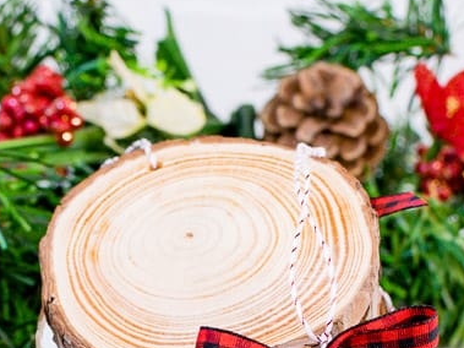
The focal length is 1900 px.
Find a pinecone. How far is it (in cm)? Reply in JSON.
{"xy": [328, 117], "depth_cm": 60.8}
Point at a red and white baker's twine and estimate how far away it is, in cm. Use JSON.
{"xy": [323, 244], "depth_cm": 46.0}
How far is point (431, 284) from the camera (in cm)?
64.2
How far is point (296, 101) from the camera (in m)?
0.610
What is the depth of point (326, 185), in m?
0.490
